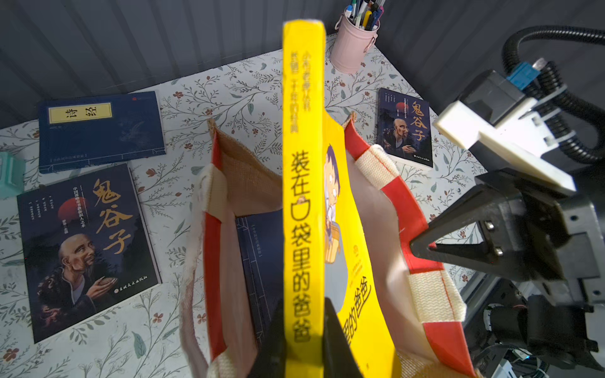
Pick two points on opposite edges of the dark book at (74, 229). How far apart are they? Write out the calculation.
Actual span ≈ 20.9 cm
Edge pixels: (61, 181), (98, 312)
Apparent span = √((98 - 61)² + (312 - 181)²) = 136 px
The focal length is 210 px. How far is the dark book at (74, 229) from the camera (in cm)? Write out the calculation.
Distance = focal length · actual span / apparent span = 210 · 20.9 / 136 = 32.3 cm
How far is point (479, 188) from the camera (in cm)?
17.8
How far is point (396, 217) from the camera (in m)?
0.211
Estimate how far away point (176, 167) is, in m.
0.408
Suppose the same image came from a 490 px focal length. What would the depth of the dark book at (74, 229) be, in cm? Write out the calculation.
Distance = focal length · actual span / apparent span = 490 · 20.9 / 136 = 75.3 cm
